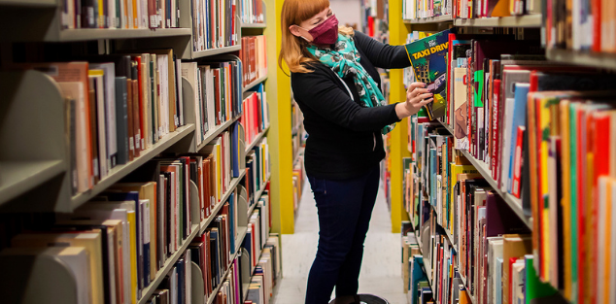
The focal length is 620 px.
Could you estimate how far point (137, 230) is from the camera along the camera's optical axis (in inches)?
62.9

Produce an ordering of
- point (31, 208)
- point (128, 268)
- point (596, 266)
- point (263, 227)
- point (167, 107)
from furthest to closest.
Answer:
point (263, 227), point (167, 107), point (128, 268), point (31, 208), point (596, 266)

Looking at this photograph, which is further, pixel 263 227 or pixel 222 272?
pixel 263 227

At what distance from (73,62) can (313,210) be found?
180 inches

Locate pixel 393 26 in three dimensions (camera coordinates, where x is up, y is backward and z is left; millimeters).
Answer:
(820, -4052, -564)

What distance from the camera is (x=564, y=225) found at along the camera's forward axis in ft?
3.28

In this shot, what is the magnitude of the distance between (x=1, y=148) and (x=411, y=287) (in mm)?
2548

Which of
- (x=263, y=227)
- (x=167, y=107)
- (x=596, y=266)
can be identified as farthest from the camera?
(x=263, y=227)

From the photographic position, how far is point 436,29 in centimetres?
327

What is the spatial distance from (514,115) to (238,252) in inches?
81.4

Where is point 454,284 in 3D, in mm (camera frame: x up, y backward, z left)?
(-479, -2225, -530)

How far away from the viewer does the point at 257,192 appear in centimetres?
382

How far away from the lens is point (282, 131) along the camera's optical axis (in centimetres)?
459

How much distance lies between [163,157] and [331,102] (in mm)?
628

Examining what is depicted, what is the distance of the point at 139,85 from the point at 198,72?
62 centimetres

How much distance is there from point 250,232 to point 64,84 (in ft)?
7.17

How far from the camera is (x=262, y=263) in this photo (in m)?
3.55

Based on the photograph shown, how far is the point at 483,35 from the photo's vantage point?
88.9 inches

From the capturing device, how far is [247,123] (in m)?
3.49

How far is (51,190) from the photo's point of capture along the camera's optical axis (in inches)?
47.3

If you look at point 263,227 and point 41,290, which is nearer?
point 41,290

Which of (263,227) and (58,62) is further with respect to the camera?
(263,227)

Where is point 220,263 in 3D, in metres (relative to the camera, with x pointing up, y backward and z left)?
(-0.46, -2.61, 0.36)
